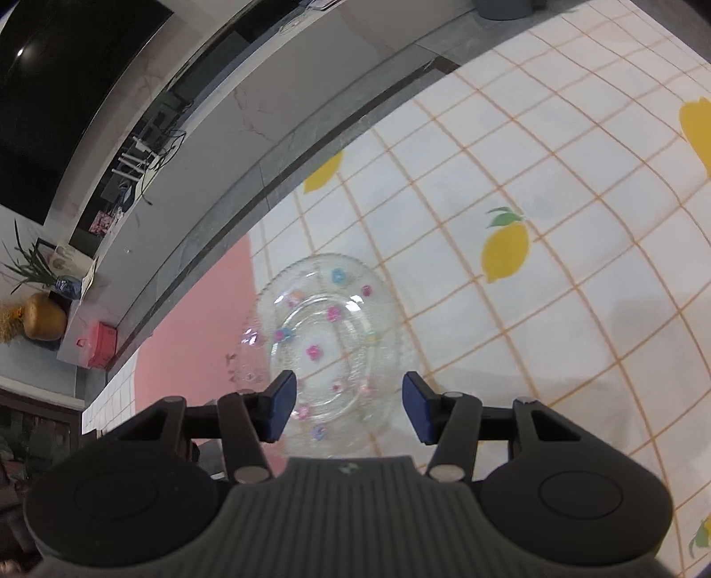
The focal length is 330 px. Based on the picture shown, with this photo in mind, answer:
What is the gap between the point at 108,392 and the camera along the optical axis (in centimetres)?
49.5

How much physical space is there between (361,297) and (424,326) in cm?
5.3

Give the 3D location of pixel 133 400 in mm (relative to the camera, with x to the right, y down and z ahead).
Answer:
(-329, 153, 408)

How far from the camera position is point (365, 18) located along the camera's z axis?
0.86 metres

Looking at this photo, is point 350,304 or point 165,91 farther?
point 165,91

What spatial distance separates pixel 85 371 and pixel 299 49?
2.59 metres

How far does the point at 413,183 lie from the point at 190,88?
141.3 cm

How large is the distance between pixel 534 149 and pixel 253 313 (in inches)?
10.58

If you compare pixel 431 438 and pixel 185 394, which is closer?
pixel 431 438

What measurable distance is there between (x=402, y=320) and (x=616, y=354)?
0.13 meters

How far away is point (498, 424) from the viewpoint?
0.08 metres

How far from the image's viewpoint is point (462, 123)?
233 millimetres

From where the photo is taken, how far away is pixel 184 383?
1.092 feet

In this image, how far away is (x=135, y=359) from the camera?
445 millimetres

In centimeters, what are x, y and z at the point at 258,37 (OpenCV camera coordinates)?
(-39.2, -110.6, 104.4)

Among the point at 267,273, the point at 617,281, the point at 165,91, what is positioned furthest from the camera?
the point at 165,91

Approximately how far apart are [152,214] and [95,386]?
1419 millimetres

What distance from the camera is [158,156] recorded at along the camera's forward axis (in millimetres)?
1160

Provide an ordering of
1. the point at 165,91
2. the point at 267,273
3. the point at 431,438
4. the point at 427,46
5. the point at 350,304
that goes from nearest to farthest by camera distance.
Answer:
the point at 431,438 → the point at 350,304 → the point at 267,273 → the point at 427,46 → the point at 165,91

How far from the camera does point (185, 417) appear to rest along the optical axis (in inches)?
3.03

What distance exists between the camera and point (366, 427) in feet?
0.66

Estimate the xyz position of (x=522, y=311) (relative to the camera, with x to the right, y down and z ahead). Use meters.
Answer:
(0.096, 0.007, 0.170)
